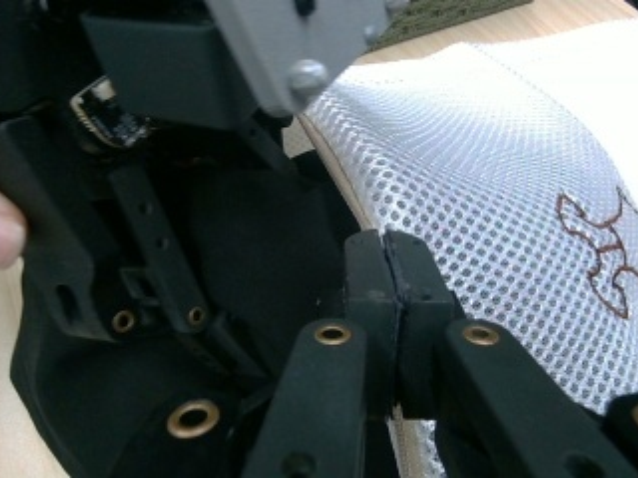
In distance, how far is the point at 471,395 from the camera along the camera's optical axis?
7.4 centimetres

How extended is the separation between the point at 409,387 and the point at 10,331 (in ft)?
0.71

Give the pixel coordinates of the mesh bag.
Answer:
[539,188]

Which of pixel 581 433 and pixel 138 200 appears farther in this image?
pixel 138 200

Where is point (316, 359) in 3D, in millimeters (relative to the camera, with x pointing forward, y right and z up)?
(81, 0, -23)

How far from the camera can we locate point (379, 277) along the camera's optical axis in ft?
0.35

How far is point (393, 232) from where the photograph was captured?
0.425 feet

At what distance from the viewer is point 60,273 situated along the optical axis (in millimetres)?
93

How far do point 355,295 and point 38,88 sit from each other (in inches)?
2.79

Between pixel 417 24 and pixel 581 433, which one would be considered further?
pixel 417 24

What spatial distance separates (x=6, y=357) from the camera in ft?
0.72

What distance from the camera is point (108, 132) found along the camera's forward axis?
0.08m

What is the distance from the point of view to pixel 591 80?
0.31m

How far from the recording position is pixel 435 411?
98mm

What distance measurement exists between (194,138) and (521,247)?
11.9 cm

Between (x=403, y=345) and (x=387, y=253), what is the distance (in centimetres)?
3.0

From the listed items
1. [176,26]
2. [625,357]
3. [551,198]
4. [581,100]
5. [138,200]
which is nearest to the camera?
[176,26]

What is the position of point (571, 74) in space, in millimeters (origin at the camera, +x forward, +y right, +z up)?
(317, 192, 126)
